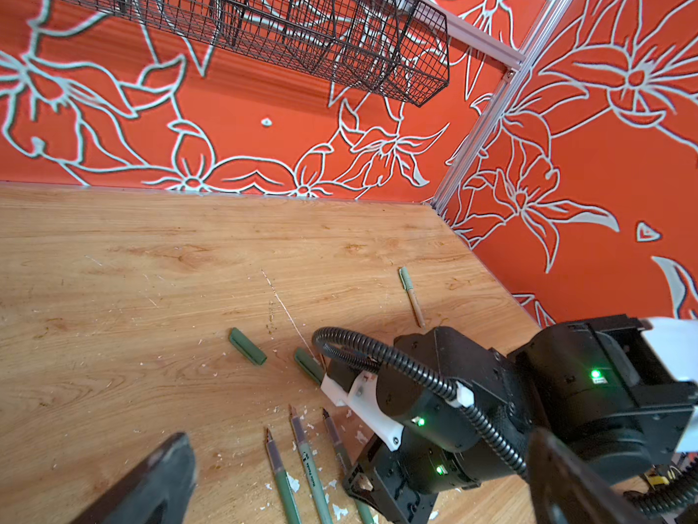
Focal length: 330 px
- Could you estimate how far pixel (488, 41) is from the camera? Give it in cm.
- I'd estimate 69.0 centimeters.
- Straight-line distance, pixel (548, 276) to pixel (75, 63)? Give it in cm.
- About 95.4 centimeters apart.
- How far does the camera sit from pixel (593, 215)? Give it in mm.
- 711 millimeters or so.
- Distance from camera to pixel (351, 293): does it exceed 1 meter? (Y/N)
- N
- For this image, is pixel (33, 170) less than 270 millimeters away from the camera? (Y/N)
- N
